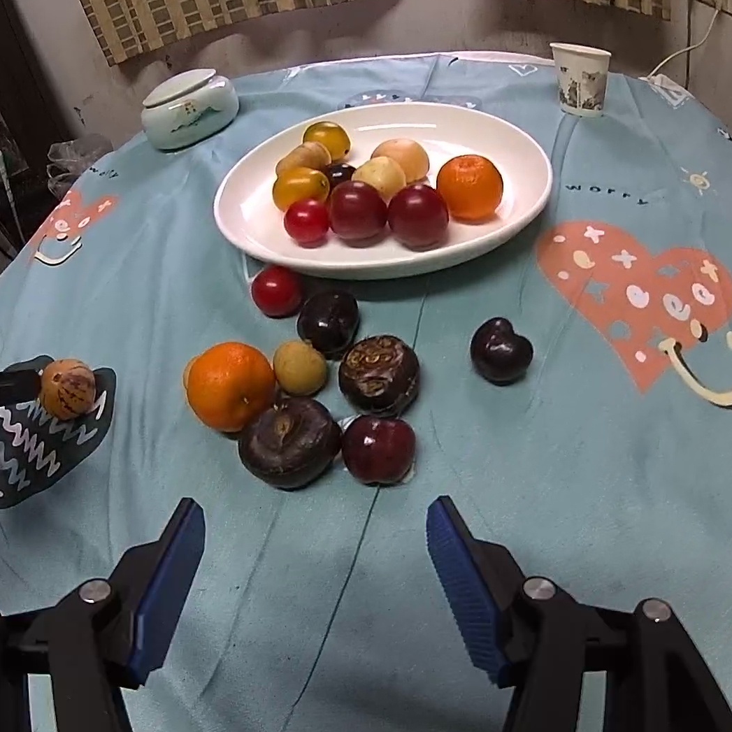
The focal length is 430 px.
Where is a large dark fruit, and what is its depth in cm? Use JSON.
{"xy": [289, 441], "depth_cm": 19.1}
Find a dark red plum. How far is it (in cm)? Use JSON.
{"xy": [378, 448], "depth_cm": 17.9}
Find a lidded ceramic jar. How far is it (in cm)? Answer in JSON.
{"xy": [189, 109], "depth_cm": 43.2}
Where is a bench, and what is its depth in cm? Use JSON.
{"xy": [639, 464], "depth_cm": 16.0}
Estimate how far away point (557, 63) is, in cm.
30.7
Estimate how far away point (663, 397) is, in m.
0.171
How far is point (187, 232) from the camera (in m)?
0.345
